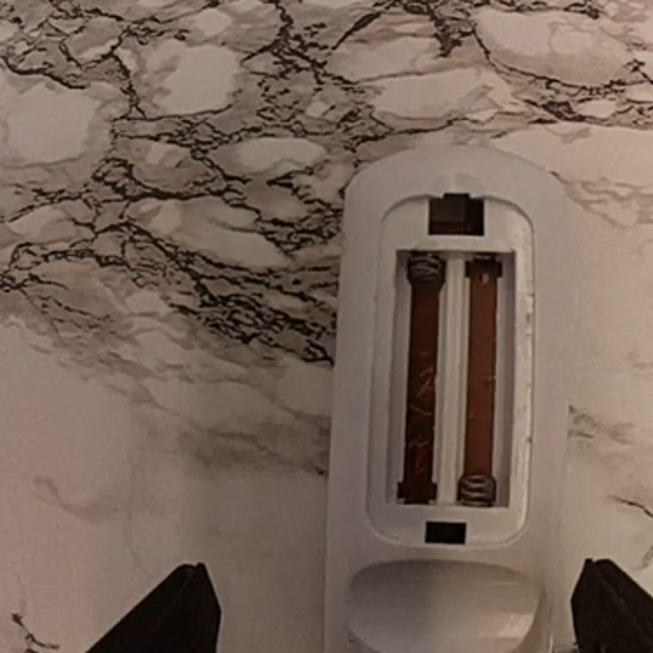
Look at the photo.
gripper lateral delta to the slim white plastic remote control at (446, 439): 1 cm to the right
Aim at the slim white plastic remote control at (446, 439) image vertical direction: up
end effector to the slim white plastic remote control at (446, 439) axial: 2 cm
